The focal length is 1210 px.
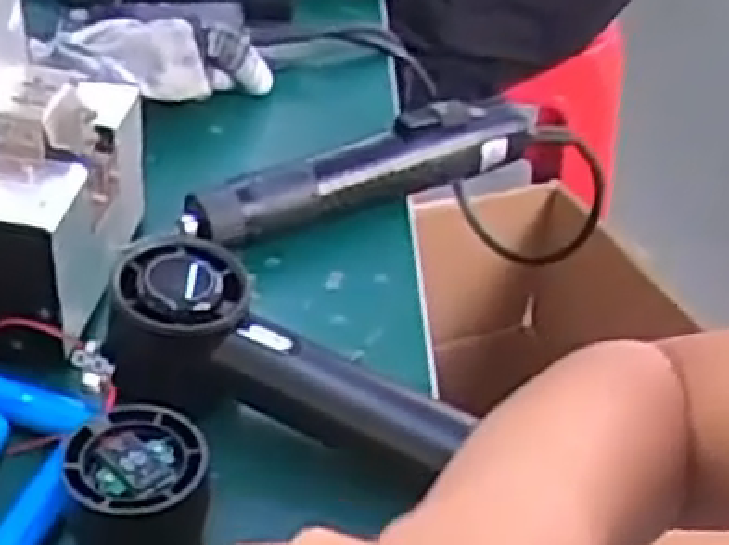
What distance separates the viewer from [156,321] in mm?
475

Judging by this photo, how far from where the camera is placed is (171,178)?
656 mm

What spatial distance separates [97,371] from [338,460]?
0.339 ft

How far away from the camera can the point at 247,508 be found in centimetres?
48.3

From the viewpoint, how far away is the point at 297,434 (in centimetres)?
48.4

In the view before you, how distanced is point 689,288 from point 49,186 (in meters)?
1.421

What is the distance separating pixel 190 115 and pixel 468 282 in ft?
1.416

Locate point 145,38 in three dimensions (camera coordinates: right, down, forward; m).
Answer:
(-0.122, -0.131, 0.668)

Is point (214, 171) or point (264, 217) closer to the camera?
point (264, 217)

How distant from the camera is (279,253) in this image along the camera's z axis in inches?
23.75

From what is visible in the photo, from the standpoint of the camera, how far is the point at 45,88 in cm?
52.1

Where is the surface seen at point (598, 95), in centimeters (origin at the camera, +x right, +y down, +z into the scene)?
(28.2, -21.4, 149.1)

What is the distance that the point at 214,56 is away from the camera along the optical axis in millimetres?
690

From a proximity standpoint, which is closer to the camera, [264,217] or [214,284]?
[214,284]

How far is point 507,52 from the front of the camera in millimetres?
1356

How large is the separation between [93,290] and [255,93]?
19.9cm

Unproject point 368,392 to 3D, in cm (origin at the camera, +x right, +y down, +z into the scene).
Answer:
(0.1, 4.7, 47.5)

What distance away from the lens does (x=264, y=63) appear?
28.24 inches

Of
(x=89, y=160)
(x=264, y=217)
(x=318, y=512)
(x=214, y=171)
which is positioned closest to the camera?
(x=318, y=512)

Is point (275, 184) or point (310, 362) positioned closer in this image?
point (310, 362)

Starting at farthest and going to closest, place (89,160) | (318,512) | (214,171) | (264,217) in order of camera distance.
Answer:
(214,171)
(264,217)
(89,160)
(318,512)

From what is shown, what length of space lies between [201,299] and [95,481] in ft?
0.313

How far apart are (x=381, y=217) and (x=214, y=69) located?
150mm
